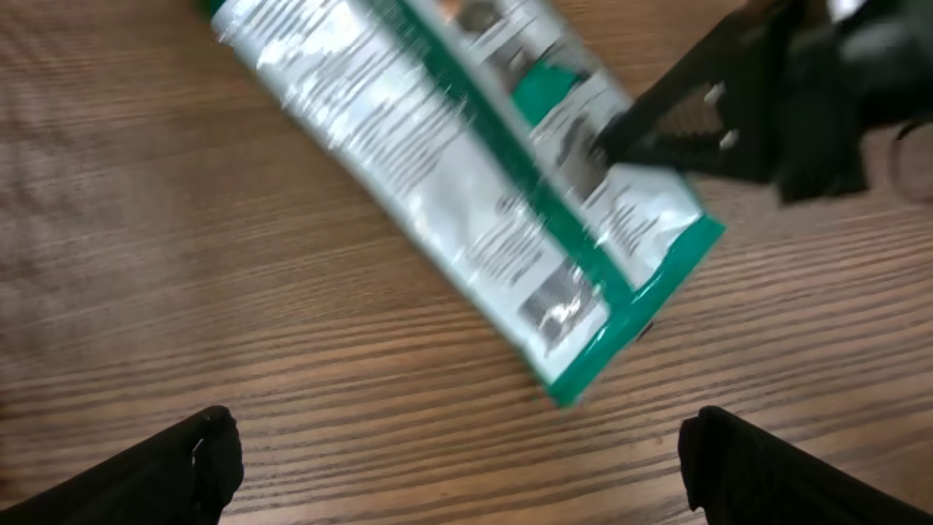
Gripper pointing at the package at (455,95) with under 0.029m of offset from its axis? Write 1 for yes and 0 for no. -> 0
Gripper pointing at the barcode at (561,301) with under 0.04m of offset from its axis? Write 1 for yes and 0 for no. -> 0
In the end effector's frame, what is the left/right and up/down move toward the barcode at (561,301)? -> 0.050m to the right, 0.055m down
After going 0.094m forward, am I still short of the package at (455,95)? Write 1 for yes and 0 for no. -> 1
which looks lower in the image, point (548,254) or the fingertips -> the fingertips
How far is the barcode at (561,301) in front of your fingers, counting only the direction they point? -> 0.145m
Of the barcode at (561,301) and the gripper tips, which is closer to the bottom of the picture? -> the gripper tips
